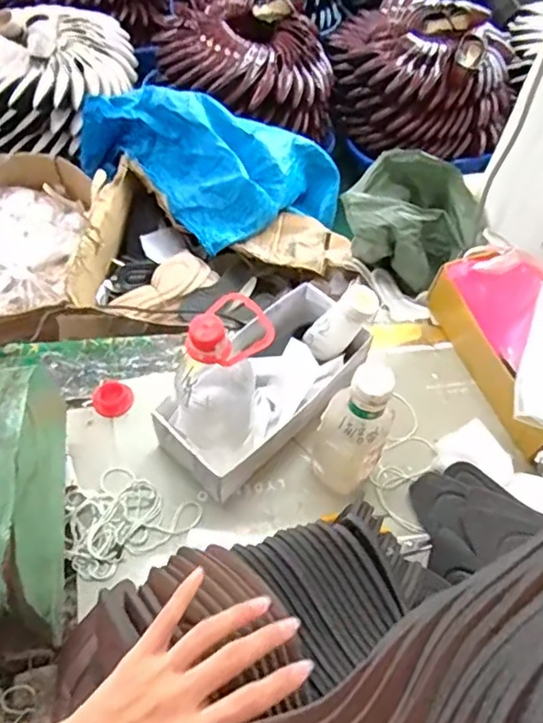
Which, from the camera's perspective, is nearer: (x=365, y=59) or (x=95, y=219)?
(x=95, y=219)

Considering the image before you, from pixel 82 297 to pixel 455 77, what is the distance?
122.0cm

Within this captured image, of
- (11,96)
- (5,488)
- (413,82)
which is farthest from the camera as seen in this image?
(413,82)

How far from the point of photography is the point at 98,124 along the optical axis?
4.644ft

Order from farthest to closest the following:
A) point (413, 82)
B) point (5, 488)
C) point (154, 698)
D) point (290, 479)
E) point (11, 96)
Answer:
point (413, 82) > point (11, 96) > point (290, 479) > point (5, 488) > point (154, 698)

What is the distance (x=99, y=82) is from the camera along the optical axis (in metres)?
1.576

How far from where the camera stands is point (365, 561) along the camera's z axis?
480mm

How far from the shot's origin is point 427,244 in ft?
3.977

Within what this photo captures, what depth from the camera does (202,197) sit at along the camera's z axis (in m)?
1.357

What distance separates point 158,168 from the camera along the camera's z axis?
148.1cm

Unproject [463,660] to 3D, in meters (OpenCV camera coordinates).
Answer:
(0.079, 0.123, 0.247)

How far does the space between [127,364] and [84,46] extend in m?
1.192

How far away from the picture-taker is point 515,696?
0.222m

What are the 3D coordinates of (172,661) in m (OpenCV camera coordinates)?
(-0.060, 0.182, 0.363)

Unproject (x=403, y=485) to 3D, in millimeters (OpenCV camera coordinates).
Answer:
(164, 156, 758)

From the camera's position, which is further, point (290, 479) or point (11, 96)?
point (11, 96)

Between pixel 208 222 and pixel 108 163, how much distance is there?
34.2cm

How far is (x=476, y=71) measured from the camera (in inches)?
67.22

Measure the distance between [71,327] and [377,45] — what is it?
3.990 ft

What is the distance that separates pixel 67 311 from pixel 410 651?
957mm

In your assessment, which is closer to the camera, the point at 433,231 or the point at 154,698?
the point at 154,698

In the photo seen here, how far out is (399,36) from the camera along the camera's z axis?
1.720m

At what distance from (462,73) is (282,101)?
1.687ft
